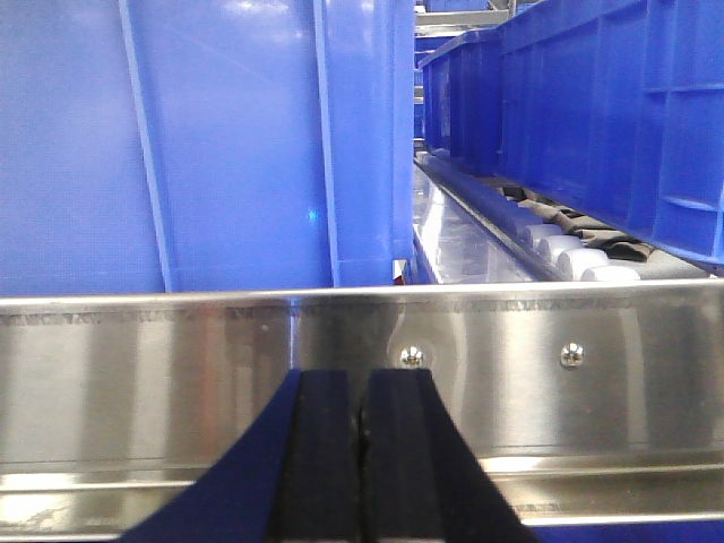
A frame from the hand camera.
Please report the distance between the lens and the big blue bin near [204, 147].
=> 226 mm
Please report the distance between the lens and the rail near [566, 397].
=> 218 mm
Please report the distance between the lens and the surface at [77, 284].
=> 241 mm
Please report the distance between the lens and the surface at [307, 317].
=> 211 mm
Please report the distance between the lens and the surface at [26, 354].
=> 222 mm
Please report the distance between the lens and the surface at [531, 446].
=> 205 mm
